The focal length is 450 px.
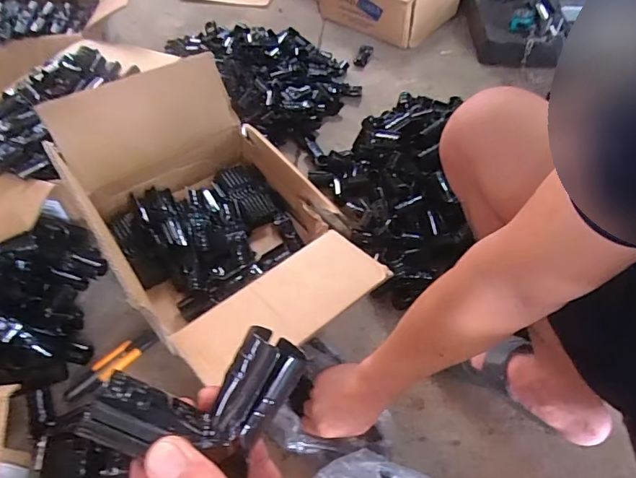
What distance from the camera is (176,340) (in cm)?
61.8

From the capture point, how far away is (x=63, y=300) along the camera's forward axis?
0.751 meters

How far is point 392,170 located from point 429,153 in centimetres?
7.1

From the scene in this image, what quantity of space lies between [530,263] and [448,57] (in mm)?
1070

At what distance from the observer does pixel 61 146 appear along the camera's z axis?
2.328 ft

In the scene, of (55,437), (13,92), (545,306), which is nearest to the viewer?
(545,306)

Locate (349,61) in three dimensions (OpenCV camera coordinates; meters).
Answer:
(0.085, -0.483, 1.227)

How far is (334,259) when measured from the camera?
0.687 m

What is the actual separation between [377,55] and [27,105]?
0.873 meters

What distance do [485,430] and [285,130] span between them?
724 mm

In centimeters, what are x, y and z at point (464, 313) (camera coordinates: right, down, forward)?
(13.5, 6.9, 41.6)

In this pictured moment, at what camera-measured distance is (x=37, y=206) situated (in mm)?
792

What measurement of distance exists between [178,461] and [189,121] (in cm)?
69.7

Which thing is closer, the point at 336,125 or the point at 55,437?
the point at 55,437

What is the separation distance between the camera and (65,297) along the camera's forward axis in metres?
0.754

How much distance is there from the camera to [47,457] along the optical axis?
625 millimetres

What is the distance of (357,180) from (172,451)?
2.405 ft

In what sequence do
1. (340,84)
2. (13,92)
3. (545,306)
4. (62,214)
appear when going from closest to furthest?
(545,306) < (62,214) < (13,92) < (340,84)

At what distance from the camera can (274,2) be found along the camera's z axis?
4.934 ft

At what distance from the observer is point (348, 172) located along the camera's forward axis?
0.956m

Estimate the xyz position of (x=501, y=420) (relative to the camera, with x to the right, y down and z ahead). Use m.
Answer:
(0.277, 0.274, 0.682)

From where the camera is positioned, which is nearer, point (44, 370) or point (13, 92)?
point (44, 370)

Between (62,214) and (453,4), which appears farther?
(453,4)
